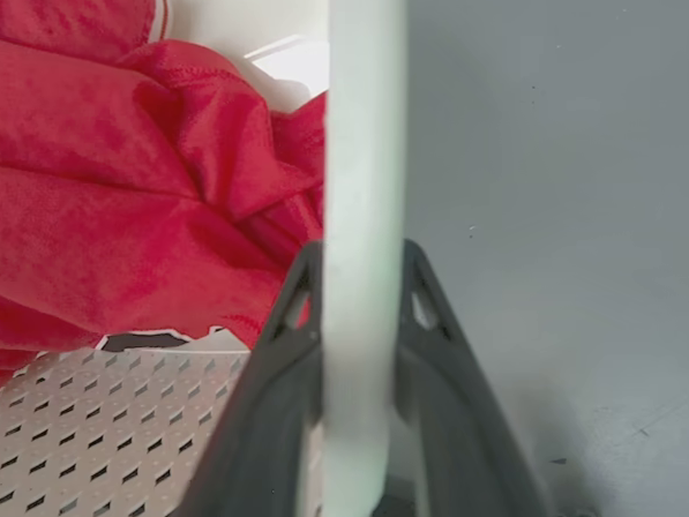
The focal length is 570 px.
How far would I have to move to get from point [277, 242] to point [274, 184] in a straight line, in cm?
2.5
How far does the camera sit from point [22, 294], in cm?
20.4
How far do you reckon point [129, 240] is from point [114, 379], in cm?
7.2
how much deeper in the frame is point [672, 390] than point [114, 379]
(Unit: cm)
20.6
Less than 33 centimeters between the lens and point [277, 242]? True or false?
true
